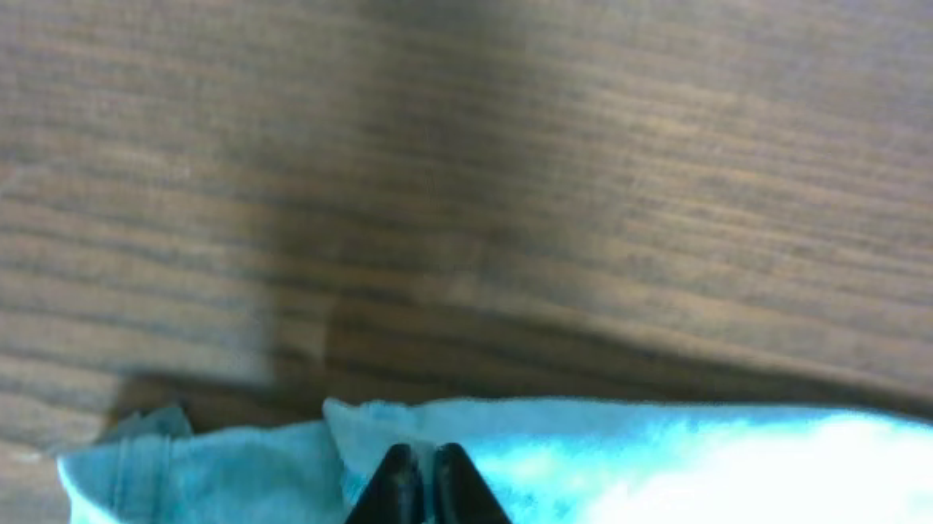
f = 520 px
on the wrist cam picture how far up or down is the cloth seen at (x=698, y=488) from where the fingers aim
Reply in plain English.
Viewed through the wrist-mounted camera, the cloth seen at (x=698, y=488) is displaced vertically from the gripper's boresight by 4.6 cm down.
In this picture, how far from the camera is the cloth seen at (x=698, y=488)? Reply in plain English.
The cloth seen at (x=698, y=488) has a depth from the camera of 15.0 cm.
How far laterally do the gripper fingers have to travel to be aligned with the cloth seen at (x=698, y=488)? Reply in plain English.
I need to move sideways to line up with the cloth seen at (x=698, y=488), and the move is 8.0 cm right.
